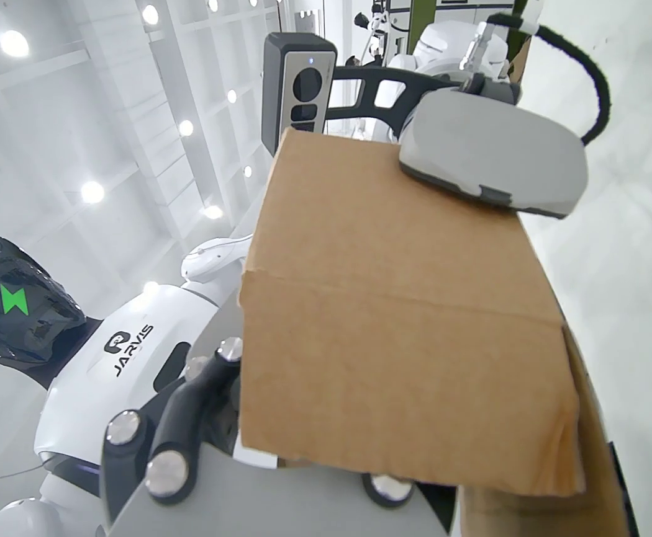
Operator: Estimate the camera's range to the top panel at x=388, y=339. [meters]
Robot: Looks like 0.07 meters.
Operator: Quick one: the surface at x=514, y=452 or the surface at x=248, y=98, which is farther out from the camera?
Robot: I think the surface at x=248, y=98.
Operator: How far is the surface at x=22, y=252 from where the picture was taken, in meters?
Robot: Close to 0.41 meters.
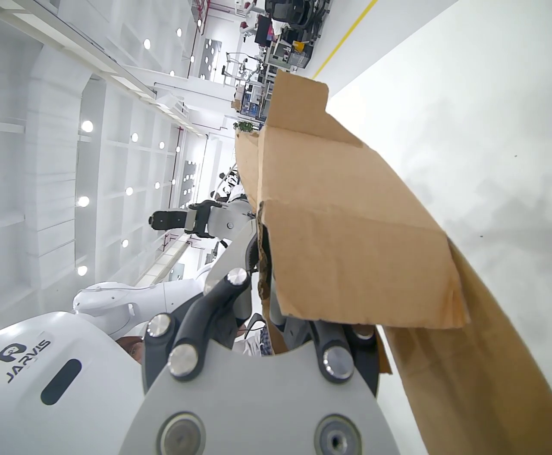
Operator: Estimate the camera's range to the carton at x=345, y=233. [meters]
Robot: Looks like 0.08 meters.
Operator: Quick one: the surface at x=220, y=159 or the surface at x=86, y=374, which is farther out from the camera?
Robot: I think the surface at x=220, y=159.
Operator: How far is the surface at x=79, y=386 from where the picture was taken, in meters?
Robot: Close to 0.26 meters.
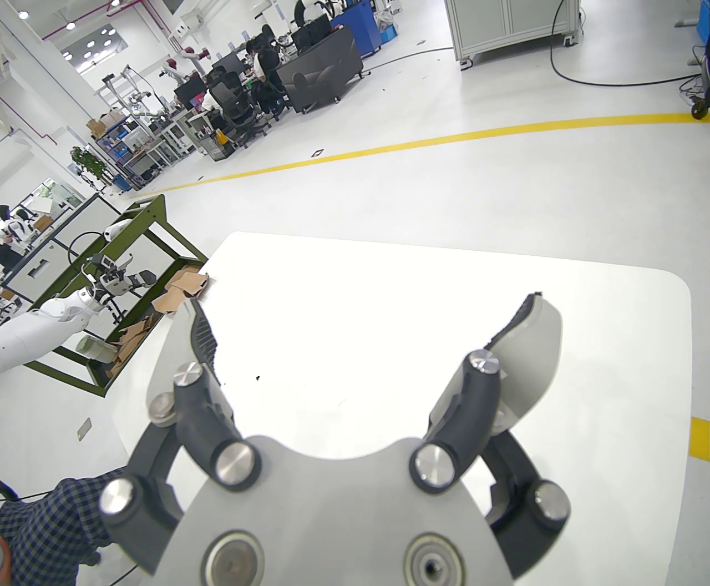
Operator: Estimate the camera's range to the surface at x=405, y=43. [meters]
Robot: Looks like 3.88 meters.
Operator: Quick one: the distant carton at x=186, y=283 or the surface at x=502, y=204, which is farther out from the camera?
Robot: I think the surface at x=502, y=204.
Operator: How far is the surface at x=176, y=256 from where the picture was taken, in meters?
Robot: Close to 1.28 meters.
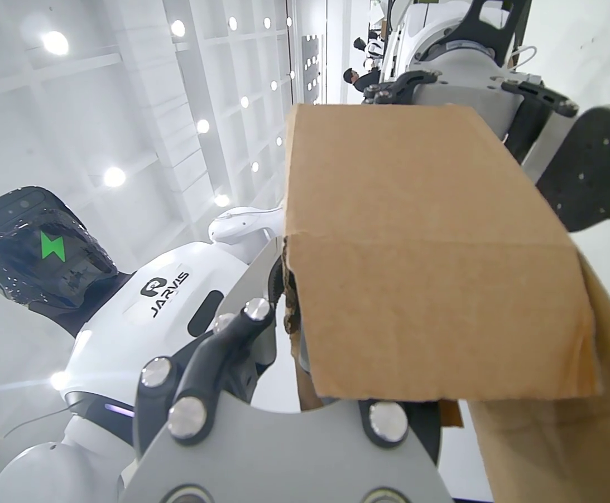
Operator: Estimate the camera's range to the surface at x=102, y=431. [meters]
Robot: Looks like 0.31 meters.
Operator: Quick one: the surface at x=281, y=76 or the surface at x=511, y=277, which is farther out from the camera?
Robot: I think the surface at x=281, y=76.
Operator: How far is the carton at x=423, y=265 from where the picture was taken, in meters?
Robot: Close to 0.07 meters.
